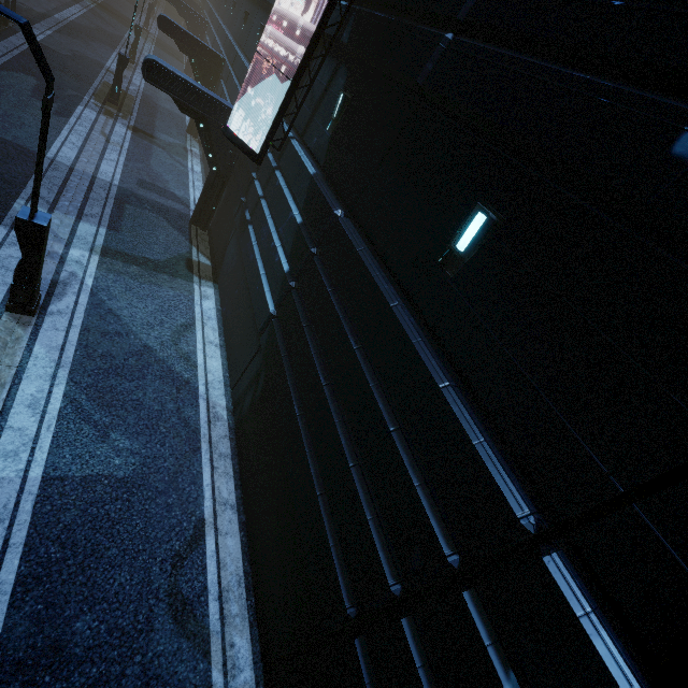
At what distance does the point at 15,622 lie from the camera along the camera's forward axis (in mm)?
4840

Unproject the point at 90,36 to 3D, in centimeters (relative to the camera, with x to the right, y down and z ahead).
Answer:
(-1847, -2247, 2509)

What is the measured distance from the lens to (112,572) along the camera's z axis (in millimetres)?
5781

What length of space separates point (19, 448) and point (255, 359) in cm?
471

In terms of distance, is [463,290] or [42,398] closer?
[463,290]

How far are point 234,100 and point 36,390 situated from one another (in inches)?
611

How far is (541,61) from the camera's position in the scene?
3.96 meters

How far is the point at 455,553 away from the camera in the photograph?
11.9ft

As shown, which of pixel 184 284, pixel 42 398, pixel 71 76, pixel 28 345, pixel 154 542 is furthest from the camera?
pixel 71 76

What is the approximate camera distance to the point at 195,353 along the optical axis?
33.1 ft

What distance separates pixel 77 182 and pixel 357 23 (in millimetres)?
11057

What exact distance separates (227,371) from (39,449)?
464 centimetres

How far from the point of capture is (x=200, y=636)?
19.2ft

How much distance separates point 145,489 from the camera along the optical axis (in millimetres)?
6914

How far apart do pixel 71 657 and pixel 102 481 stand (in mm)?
2604

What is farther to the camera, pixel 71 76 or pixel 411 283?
pixel 71 76

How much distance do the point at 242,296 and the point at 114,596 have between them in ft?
24.8

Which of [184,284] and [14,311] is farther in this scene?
[184,284]

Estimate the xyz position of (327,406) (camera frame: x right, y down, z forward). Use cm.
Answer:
(-28, 105, 575)

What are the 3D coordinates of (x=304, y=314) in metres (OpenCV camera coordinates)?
(-0.81, -0.61, 7.12)

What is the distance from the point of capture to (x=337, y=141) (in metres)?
7.86

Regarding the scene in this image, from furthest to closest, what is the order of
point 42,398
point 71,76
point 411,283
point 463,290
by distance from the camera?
point 71,76
point 42,398
point 411,283
point 463,290

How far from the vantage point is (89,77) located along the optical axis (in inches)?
774
